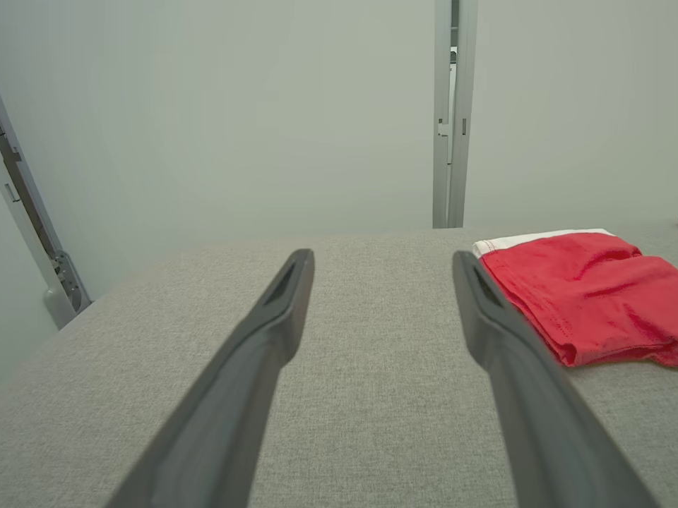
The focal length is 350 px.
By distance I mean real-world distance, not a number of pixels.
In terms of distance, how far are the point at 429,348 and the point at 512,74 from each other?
2.158ft

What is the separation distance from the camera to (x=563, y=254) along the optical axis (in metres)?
0.33

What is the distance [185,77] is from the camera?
2.434 feet

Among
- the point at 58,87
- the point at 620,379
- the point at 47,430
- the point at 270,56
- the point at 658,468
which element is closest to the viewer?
the point at 658,468

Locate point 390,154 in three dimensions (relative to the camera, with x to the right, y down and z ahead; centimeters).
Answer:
(12.0, -23.0, 77.5)

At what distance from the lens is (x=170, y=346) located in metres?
0.34

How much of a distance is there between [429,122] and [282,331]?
2.481ft

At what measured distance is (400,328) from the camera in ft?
1.05

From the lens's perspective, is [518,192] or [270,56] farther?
[518,192]

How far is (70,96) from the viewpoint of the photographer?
0.78 meters

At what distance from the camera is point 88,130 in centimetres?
81.4

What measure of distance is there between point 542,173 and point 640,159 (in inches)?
9.07

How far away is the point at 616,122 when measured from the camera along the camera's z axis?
2.257 ft

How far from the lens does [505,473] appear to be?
206 mm

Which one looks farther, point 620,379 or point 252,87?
point 252,87

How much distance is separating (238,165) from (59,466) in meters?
0.68

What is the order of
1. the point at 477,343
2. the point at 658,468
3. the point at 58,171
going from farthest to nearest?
the point at 58,171
the point at 658,468
the point at 477,343

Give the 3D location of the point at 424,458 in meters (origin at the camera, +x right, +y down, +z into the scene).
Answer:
(0.055, 0.133, 0.221)

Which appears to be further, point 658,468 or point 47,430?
point 47,430

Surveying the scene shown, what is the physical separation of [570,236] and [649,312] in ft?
0.36

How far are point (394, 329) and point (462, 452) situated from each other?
0.12 m

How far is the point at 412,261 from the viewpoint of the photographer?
43.0 centimetres

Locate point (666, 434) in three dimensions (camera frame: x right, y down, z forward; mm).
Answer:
(218, 122, 205)
